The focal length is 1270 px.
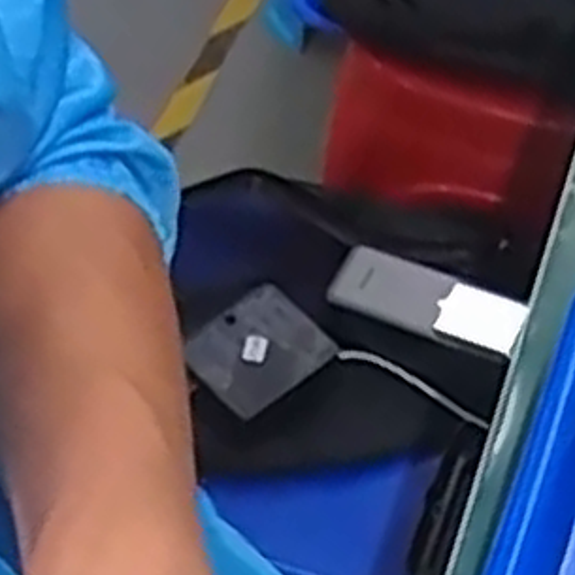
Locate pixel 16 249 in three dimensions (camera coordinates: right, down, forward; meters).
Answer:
(-0.075, -0.010, 0.362)

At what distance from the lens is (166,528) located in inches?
10.84

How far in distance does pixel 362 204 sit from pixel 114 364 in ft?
1.78

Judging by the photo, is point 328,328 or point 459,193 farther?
point 459,193

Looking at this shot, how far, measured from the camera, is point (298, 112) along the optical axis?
1.61 m

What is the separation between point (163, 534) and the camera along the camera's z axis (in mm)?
272

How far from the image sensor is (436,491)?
76.0 cm

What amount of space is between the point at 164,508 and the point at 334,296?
1.761 ft

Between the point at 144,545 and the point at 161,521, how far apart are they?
0.50 inches

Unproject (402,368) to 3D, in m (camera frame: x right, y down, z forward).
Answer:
(0.074, 0.052, 0.806)

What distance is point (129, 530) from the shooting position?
26.8 cm

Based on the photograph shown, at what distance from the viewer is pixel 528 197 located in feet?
2.94

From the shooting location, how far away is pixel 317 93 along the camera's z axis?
1.57 m

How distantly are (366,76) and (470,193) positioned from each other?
4.47 inches

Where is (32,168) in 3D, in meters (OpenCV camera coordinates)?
(-0.075, -0.035, 0.389)

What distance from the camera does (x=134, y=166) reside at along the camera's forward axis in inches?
16.37

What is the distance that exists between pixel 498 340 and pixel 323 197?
154 mm

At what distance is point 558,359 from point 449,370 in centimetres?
36.6

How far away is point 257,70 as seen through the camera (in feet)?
5.40
